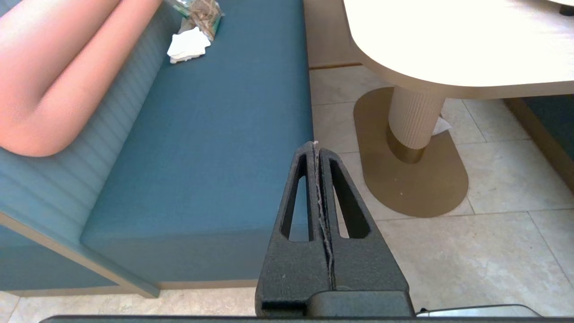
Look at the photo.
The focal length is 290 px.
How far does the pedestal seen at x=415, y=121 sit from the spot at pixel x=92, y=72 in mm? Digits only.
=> 973
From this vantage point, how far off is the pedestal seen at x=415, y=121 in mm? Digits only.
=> 1044
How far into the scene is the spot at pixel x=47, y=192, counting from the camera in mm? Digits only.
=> 533
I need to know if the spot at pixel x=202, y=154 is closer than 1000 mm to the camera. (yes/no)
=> Yes.
